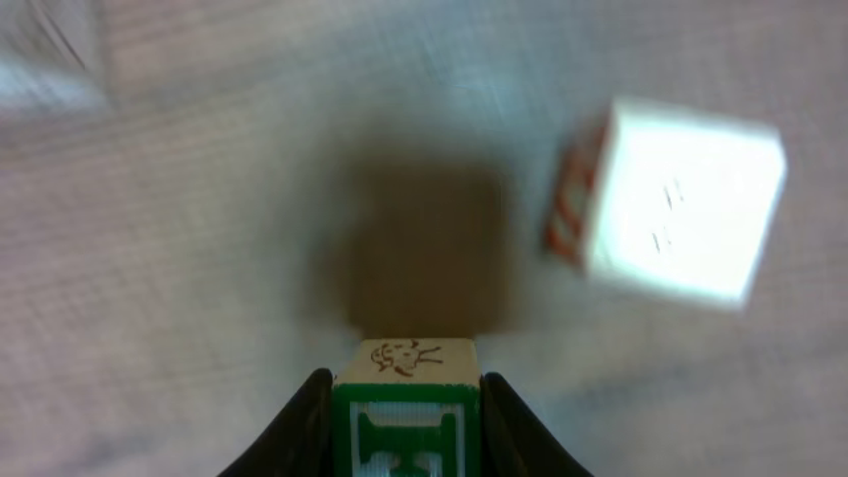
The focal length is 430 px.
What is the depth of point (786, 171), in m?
0.103
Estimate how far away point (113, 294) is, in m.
0.117
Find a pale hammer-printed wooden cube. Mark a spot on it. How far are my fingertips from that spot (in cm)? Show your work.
Where the fingertips would meet: at (419, 394), depth ~ 9.5 cm
Pale hammer-printed wooden cube: at (407, 384), depth ~ 7.6 cm
Forward = object depth - fingertip depth = 7.6 - 9.5 = -1.9 cm
Right of the fingertips ~ -0.2 cm
Down from the fingertips ~ -0.9 cm
Straight-line distance = sqrt(forward**2 + right**2 + down**2) = sqrt((-1.9)**2 + (-0.2)**2 + (-0.9)**2) = 2.1 cm
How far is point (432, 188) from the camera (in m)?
0.108
